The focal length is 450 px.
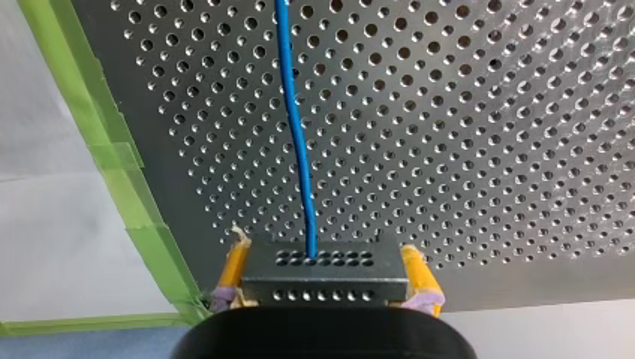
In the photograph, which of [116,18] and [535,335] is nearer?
[116,18]

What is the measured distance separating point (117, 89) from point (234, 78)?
0.302 ft

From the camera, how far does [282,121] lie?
343 mm

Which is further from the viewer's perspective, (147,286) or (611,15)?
(147,286)

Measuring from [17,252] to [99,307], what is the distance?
102 mm

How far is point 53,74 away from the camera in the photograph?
0.340 meters

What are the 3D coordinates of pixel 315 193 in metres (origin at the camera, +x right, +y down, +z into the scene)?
(-0.004, 0.001, 0.385)

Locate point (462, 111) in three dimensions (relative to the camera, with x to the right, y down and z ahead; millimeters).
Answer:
(101, -57, 321)

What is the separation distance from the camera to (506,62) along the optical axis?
0.299m

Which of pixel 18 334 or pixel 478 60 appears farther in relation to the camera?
pixel 18 334

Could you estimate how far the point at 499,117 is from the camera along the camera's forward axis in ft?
1.061

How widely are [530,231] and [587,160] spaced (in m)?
0.072

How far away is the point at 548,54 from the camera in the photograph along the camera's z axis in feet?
0.964

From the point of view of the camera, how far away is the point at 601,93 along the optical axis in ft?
0.998

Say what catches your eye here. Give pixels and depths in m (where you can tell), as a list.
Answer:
- connector [325, 278]
- blue cable [295, 126]
- table [466, 112]: 0.321 m

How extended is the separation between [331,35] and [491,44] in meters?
0.104

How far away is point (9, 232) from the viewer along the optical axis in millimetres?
457

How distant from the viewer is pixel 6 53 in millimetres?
337
